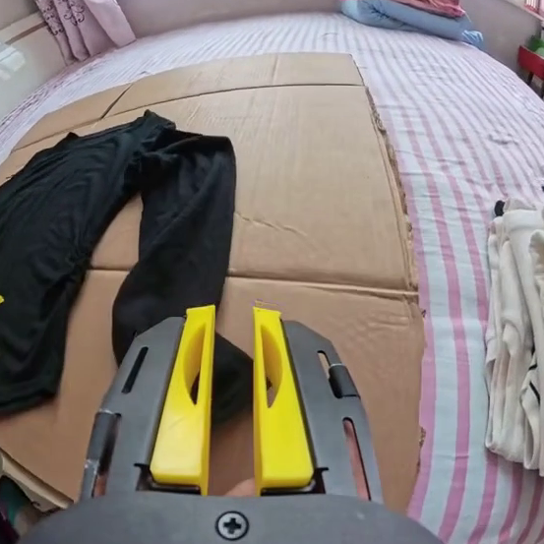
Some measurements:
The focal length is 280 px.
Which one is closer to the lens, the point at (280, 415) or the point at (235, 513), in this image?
The point at (235, 513).
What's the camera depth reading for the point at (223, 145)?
0.32 meters.
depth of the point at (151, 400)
0.06 meters.
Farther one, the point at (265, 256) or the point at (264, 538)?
The point at (265, 256).
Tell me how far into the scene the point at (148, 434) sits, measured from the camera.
0.05 meters.
